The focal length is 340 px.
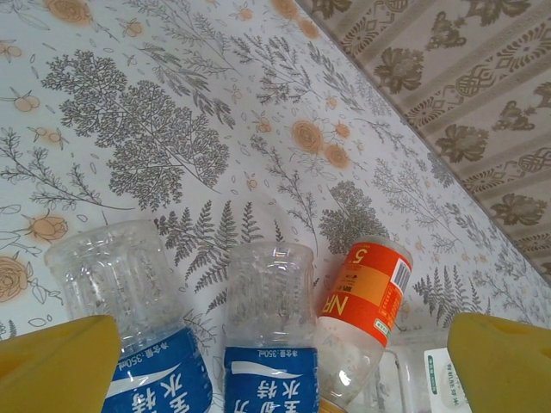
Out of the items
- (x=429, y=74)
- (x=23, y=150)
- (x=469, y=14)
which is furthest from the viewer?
(x=429, y=74)

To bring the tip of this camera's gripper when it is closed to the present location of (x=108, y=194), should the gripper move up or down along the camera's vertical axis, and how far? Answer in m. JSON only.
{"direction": "up", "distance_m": 0.043}

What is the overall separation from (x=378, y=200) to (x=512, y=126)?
0.713 ft

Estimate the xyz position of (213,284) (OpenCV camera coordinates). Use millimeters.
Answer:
(-52, 61, 266)

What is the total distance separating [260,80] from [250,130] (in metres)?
0.065

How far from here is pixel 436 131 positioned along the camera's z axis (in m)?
0.491

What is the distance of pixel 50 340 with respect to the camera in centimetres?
7.5

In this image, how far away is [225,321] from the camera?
0.860 ft

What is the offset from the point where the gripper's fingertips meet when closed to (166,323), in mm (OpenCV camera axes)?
(-66, 32, 97)

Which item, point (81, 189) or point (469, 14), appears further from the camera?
point (469, 14)

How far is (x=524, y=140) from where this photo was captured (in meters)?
0.438

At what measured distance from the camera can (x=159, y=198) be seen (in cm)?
26.6

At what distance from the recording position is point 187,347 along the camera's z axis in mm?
191

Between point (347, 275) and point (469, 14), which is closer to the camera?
point (347, 275)

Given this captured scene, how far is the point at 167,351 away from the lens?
0.588 ft

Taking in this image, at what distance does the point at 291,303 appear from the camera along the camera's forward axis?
0.230 meters

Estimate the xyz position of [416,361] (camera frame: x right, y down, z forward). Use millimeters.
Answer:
(115, 129, 277)

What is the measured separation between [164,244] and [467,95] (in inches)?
16.53

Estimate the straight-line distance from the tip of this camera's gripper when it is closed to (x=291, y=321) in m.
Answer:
0.139

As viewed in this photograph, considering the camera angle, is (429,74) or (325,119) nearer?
(325,119)

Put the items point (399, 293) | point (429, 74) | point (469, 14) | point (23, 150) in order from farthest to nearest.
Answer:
point (429, 74), point (469, 14), point (399, 293), point (23, 150)

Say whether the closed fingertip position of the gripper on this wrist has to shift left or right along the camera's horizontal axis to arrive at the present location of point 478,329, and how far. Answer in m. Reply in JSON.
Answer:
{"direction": "right", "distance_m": 0.047}

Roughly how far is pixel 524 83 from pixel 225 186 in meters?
0.377

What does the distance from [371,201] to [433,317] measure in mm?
149

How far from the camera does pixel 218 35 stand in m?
0.346

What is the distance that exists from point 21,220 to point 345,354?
246 millimetres

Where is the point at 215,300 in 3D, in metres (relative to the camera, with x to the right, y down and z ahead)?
(-0.049, 0.074, 0.263)
